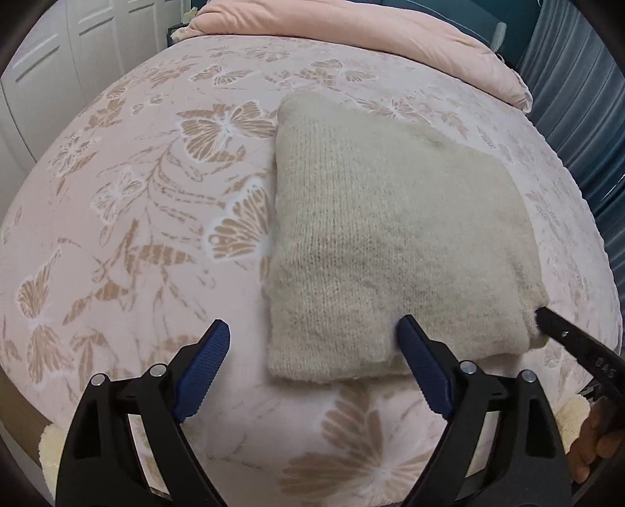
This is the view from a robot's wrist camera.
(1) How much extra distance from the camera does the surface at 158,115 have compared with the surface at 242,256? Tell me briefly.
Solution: 76 mm, approximately.
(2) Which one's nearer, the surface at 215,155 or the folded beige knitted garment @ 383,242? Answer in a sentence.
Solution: The folded beige knitted garment @ 383,242 is closer.
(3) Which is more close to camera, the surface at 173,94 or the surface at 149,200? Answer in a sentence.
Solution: It's the surface at 149,200.
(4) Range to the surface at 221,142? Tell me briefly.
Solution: 236 mm, roughly.
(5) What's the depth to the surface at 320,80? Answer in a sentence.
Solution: Its depth is about 361 mm.
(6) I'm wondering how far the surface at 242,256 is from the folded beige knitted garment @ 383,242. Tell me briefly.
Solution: Looks like 107 mm.
